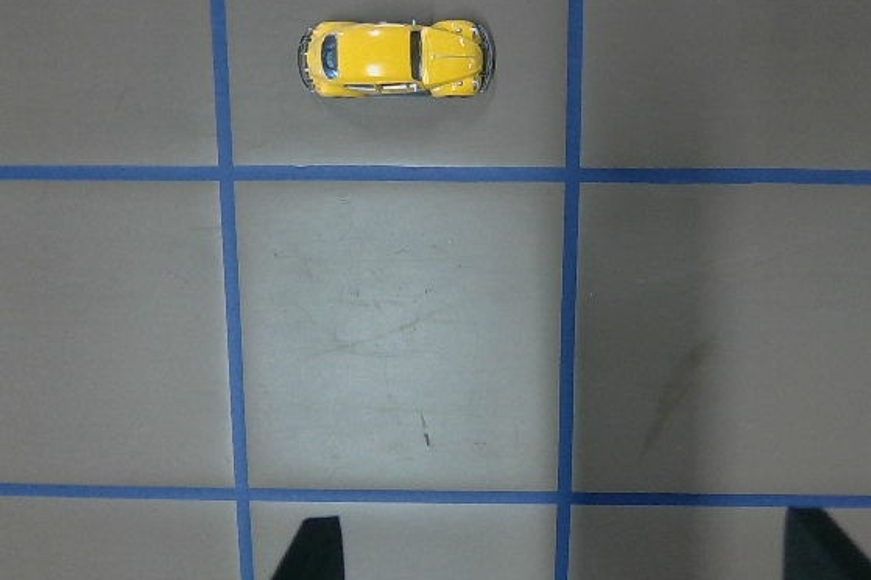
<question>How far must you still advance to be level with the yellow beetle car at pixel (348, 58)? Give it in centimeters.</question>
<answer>~31.1 centimeters</answer>
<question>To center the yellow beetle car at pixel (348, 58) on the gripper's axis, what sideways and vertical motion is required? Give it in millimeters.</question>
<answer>111 millimeters left, 156 millimeters up</answer>
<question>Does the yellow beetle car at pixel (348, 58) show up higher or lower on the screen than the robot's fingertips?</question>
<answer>higher</answer>
